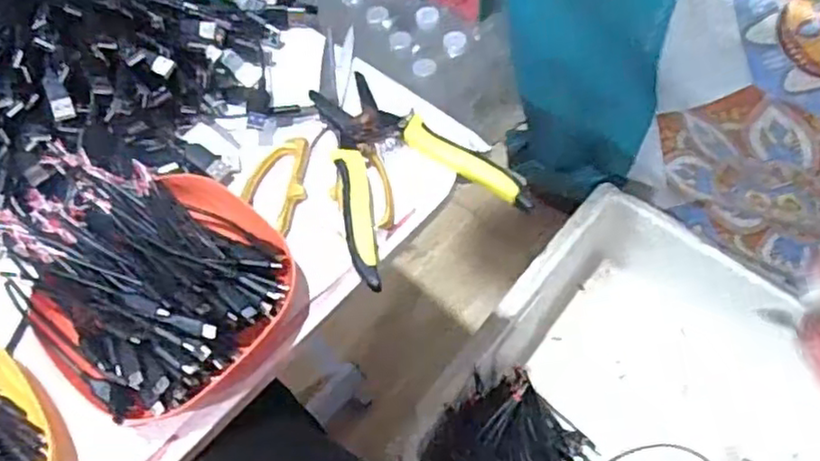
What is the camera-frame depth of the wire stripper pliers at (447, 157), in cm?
44.9
